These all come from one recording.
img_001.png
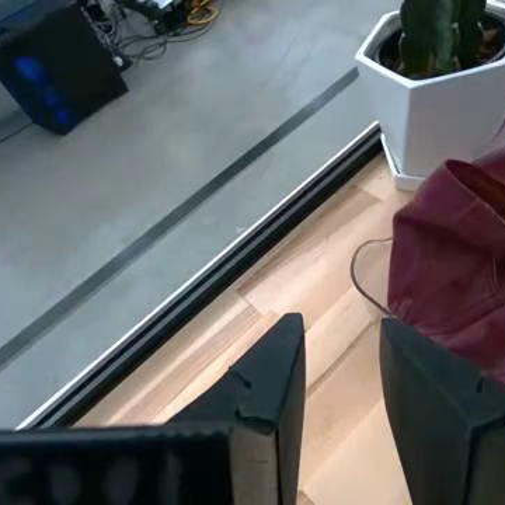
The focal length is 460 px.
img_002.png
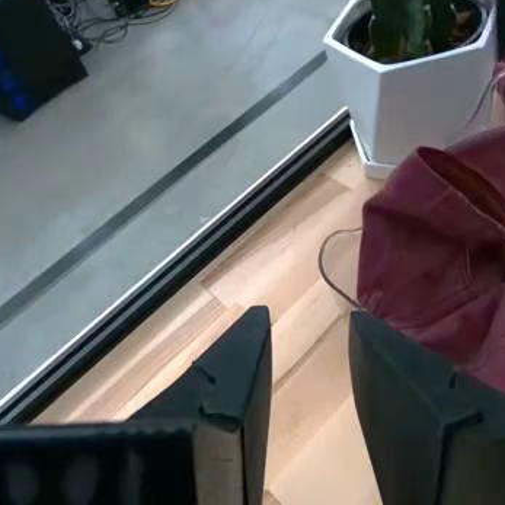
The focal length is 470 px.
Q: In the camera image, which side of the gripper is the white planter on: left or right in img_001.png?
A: right
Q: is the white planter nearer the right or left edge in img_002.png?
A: right
